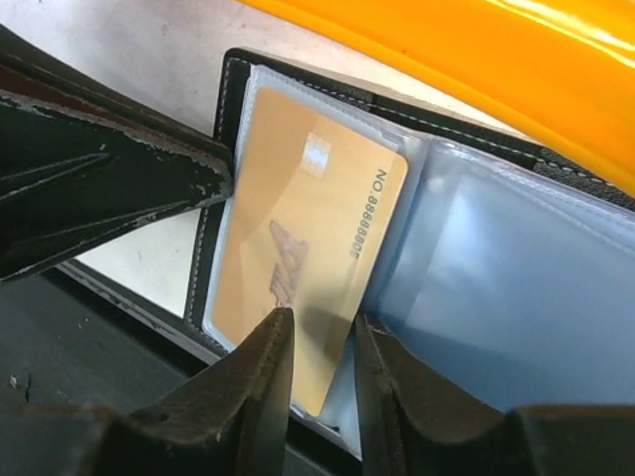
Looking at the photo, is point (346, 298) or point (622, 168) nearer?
point (622, 168)

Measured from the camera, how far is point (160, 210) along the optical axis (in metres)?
0.164

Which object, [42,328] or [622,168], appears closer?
[622,168]

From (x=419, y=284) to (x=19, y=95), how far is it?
0.370 ft

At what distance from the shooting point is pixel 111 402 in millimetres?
259

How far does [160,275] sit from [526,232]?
14.8 cm

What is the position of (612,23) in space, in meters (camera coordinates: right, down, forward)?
(0.037, -0.027, 0.065)

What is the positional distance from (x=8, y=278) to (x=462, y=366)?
13.2 cm

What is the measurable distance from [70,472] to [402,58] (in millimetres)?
85

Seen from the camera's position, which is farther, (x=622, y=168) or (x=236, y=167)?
(x=236, y=167)

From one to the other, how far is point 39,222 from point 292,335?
0.087 metres

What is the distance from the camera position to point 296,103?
0.146 metres

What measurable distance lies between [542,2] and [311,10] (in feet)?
0.157

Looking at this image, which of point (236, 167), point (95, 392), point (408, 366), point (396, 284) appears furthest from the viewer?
point (95, 392)

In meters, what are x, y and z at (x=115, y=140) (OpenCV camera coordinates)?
(-0.056, -0.027, 0.149)

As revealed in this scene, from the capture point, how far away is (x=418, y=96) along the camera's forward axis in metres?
0.130

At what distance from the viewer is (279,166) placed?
154mm

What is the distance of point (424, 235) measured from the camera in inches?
5.22

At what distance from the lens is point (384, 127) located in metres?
0.131

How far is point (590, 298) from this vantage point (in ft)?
0.364

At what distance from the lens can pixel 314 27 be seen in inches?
4.17

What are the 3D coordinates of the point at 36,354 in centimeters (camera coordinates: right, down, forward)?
(-16.0, 6.6, 30.0)

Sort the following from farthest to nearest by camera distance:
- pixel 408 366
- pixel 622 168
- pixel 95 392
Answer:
pixel 95 392, pixel 408 366, pixel 622 168
